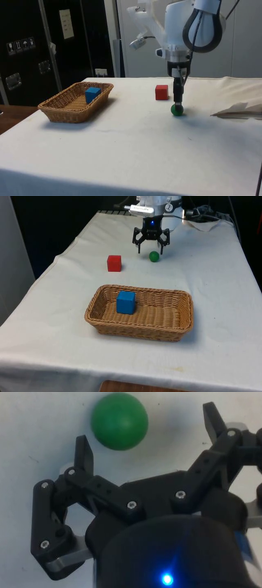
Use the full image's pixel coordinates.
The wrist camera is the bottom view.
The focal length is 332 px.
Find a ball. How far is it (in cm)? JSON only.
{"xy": [120, 421], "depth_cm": 23.6}
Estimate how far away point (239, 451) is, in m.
0.170
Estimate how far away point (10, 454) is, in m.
0.293
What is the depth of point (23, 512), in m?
0.339
